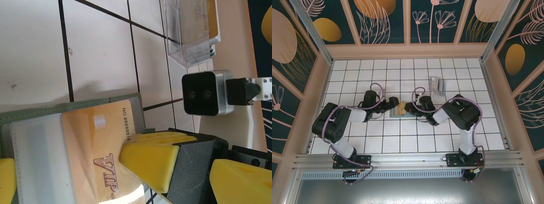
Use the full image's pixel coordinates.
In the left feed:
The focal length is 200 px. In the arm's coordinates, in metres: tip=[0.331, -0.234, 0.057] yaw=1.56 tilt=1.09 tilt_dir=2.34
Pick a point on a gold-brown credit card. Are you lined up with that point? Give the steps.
Gold-brown credit card: pixel (97, 160)
Going straight down, the gripper lands at: (56, 161)
Gap right in the picture: about 0.028 m
Gap up in the picture: about -0.001 m
Picture right, in the arm's axes = (cos(yaw), sin(yaw)) = (cos(1.56), sin(1.56)) = (0.011, 1.000)
Picture up, in the arm's axes = (-sin(yaw), cos(yaw)) = (-1.000, 0.011)
Move = gap right * picture right + gap up * picture up = 0.028 * (0.011, 1.000) + (-0.001) * (-1.000, 0.011) = (0.001, 0.028) m
New position = tip + move = (0.331, -0.234) + (0.001, 0.028) = (0.332, -0.206) m
Length of the move = sqrt(0.001^2 + 0.028^2) = 0.028 m
Lined up (within 0.02 m)? 0.028 >= 0.02, so no
